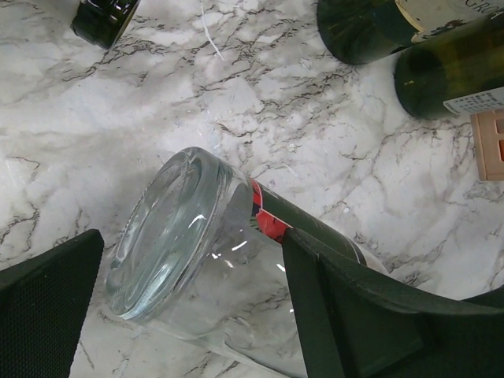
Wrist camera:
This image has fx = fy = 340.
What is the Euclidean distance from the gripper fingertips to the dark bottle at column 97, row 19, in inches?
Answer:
Around 3.6 inches
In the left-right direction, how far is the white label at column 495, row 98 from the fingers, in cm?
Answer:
21.9 centimeters right
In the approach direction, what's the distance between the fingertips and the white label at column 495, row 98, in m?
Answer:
Around 0.128 meters
